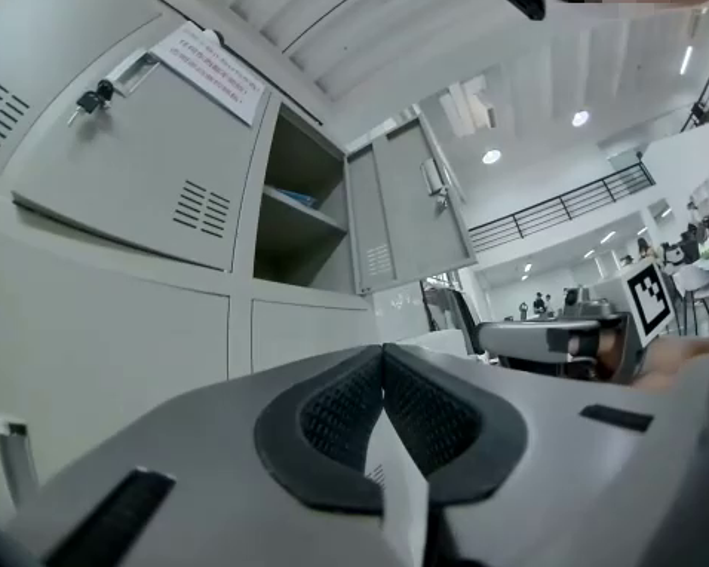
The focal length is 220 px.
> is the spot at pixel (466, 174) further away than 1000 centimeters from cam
No
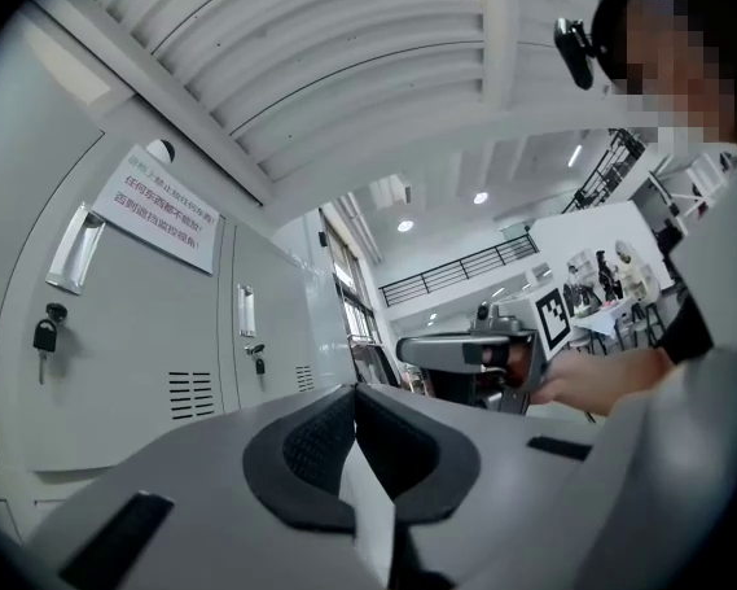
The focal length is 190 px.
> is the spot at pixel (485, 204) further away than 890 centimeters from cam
No
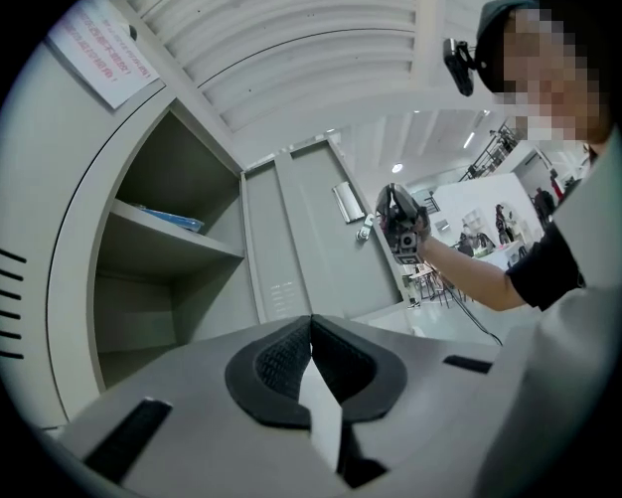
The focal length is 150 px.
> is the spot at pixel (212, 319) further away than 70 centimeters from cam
No
